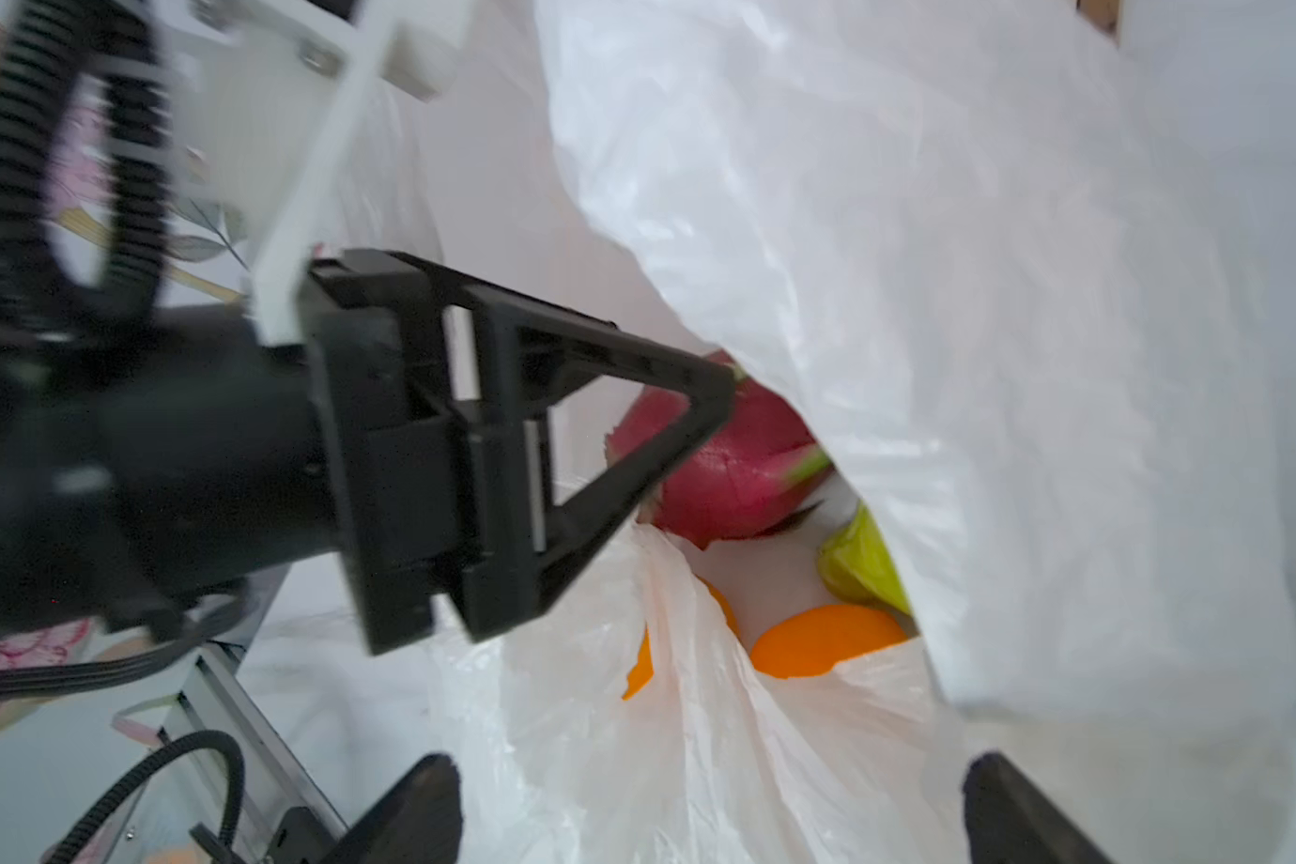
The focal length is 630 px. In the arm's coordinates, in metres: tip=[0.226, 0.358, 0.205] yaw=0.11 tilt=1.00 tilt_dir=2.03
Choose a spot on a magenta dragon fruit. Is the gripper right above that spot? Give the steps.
Magenta dragon fruit: pixel (743, 472)
Where the gripper would land: (930, 763)
Offset right in the image ≈ -0.052 m
Offset up in the image ≈ 0.108 m
Image right, in the arm's axes = (cos(yaw), sin(yaw)) = (cos(0.11), sin(0.11)) = (0.994, 0.110)
Image up, in the arm's axes = (-sin(yaw), cos(yaw)) = (-0.110, 0.994)
Move = offset right × image right + offset up × image up = -0.052 × (0.994, 0.110) + 0.108 × (-0.110, 0.994) = (-0.064, 0.102) m
Goal = tip + move = (0.226, 0.358) + (-0.064, 0.102) = (0.162, 0.460) m
Length of the move = √((-0.064)² + 0.102²) = 0.120 m
Lined up (within 0.02 m)? 0.120 ≥ 0.02, so no
